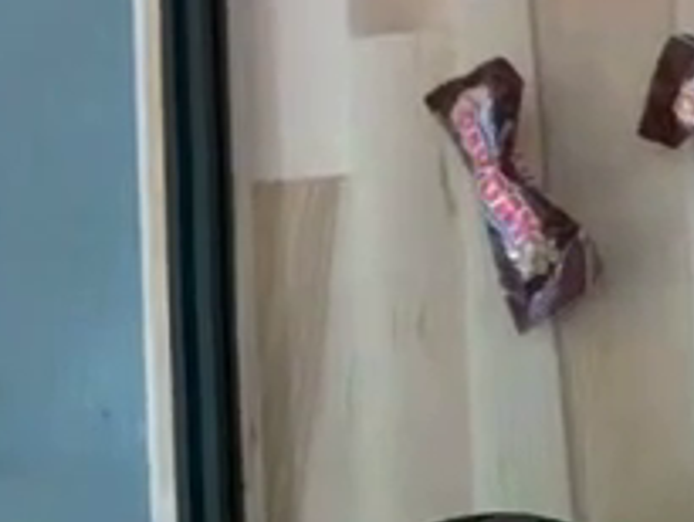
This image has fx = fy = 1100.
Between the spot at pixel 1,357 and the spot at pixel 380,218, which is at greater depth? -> the spot at pixel 1,357
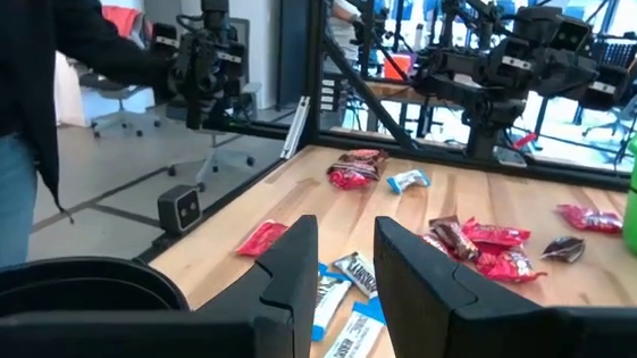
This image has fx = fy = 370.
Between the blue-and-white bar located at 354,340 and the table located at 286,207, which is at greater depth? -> the table
